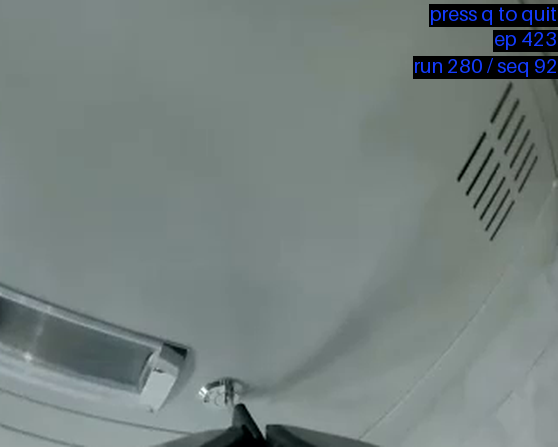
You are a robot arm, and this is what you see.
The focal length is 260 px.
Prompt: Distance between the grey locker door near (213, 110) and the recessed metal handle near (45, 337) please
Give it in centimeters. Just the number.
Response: 12.6

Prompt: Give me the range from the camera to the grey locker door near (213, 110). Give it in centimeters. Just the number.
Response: 9.4

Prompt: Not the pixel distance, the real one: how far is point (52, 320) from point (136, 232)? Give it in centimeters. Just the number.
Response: 6.1

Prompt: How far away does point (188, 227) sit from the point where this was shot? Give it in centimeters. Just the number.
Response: 10.1

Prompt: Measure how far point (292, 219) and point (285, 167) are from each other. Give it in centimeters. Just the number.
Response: 2.2

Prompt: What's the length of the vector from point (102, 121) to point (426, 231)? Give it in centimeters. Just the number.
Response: 16.4

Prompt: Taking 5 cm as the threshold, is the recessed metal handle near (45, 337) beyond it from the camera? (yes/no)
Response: yes

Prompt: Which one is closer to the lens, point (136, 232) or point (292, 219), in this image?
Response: point (136, 232)

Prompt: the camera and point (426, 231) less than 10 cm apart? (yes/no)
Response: no

